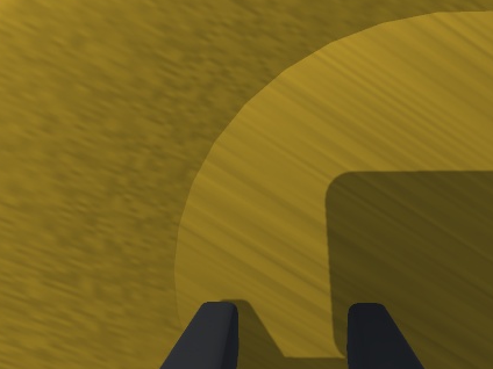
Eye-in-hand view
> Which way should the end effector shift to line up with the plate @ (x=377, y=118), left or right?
Right, that's it.
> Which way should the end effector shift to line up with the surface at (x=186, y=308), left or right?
Left, that's it.
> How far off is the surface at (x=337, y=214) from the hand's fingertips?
Estimated at 0.021 metres.
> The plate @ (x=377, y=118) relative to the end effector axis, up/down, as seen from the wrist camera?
The plate @ (x=377, y=118) is 0.035 metres up.
